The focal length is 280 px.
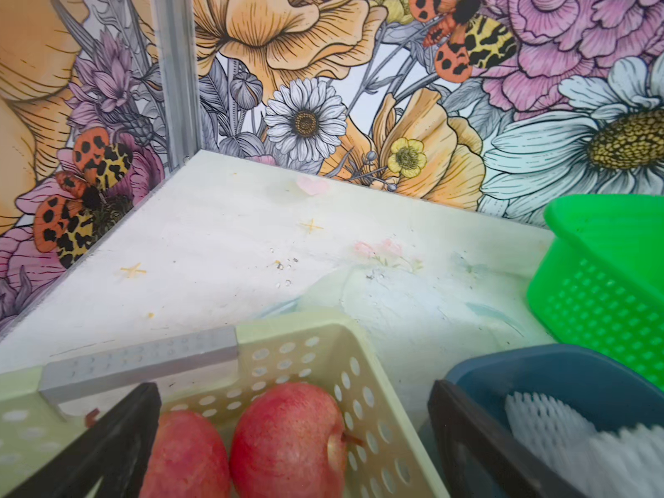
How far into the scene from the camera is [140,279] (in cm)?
24.0

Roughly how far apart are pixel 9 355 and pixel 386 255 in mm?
345

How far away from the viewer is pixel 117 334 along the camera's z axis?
0.202 metres

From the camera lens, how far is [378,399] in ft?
0.437

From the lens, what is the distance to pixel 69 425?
11.0 cm

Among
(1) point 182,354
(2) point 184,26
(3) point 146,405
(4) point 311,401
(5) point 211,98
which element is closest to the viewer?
(3) point 146,405

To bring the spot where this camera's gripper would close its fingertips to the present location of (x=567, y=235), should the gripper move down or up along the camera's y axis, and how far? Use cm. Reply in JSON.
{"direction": "up", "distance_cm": 5.9}

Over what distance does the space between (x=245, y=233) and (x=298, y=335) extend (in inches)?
8.03

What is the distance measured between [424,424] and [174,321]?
7.97 inches

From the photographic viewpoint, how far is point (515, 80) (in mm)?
390

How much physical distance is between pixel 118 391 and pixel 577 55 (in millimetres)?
542

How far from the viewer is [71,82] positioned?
0.227m

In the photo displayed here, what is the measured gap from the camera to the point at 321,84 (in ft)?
1.314

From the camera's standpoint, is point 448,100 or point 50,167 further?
point 448,100

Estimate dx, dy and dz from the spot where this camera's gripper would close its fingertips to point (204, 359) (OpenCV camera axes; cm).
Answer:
(-4.7, 0.0, 2.8)

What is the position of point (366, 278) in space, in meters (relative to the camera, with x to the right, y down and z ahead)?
(0.035, 0.030, 0.310)

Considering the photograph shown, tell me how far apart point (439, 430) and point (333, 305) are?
17.9 centimetres

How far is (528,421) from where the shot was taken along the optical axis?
20.6cm

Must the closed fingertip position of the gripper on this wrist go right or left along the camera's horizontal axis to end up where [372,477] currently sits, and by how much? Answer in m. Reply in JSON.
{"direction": "right", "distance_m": 0.031}

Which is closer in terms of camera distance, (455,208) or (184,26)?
(184,26)

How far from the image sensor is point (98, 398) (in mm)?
109

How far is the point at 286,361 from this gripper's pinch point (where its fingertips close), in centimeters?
5.7

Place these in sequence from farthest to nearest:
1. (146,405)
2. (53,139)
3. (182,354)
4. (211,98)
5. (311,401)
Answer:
1. (211,98)
2. (53,139)
3. (311,401)
4. (182,354)
5. (146,405)

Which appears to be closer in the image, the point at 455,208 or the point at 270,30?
the point at 270,30

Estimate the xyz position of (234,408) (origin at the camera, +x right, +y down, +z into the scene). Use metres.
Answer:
(-0.058, 0.088, 0.161)

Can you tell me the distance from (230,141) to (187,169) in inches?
4.01

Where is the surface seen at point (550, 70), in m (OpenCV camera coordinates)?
(0.271, -0.210, 0.382)
